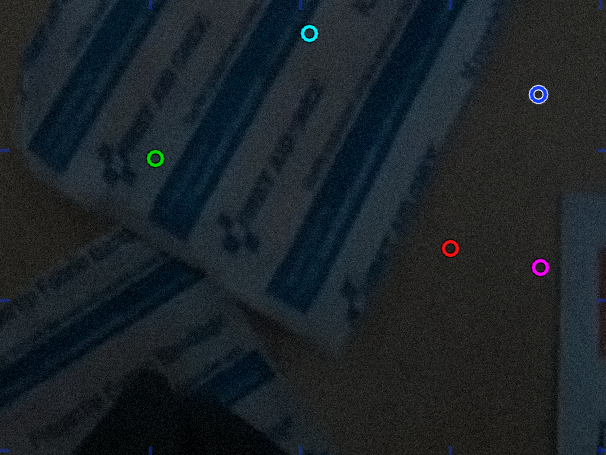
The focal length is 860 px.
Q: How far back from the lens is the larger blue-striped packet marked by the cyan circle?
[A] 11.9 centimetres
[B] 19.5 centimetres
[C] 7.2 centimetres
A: A
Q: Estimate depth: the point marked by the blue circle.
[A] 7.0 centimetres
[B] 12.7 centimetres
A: B
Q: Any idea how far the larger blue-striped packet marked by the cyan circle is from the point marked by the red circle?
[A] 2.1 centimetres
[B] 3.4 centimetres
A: B
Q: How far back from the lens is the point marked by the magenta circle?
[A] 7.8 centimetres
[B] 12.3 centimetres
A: B
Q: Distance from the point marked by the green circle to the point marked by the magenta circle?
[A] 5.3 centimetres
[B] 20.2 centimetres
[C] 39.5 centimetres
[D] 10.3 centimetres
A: A
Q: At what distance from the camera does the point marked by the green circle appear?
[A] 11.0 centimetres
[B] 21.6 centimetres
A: A
